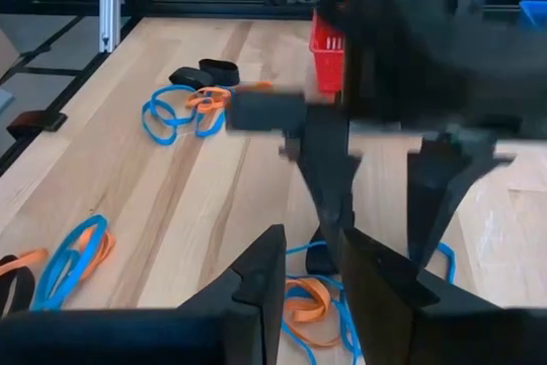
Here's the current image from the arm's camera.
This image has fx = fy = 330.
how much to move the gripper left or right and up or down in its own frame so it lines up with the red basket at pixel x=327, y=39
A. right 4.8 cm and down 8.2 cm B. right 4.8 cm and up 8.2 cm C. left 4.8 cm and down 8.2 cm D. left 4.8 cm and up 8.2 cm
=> B
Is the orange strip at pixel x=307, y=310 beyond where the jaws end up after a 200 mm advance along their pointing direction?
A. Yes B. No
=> B
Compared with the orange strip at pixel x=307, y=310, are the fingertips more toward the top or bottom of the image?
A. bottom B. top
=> B
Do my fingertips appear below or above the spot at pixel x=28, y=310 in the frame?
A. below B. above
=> B
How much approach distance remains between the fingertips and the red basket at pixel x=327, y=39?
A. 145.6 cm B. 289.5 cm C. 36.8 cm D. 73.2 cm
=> C
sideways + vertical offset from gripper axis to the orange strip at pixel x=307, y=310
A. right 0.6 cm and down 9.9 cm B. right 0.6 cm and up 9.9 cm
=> A
